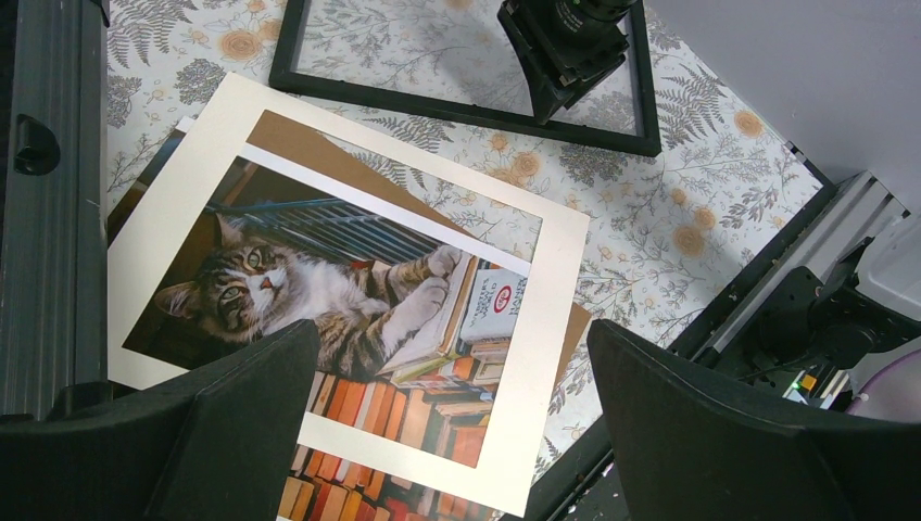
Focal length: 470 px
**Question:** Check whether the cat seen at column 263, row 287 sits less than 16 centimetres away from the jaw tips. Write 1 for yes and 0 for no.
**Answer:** 0

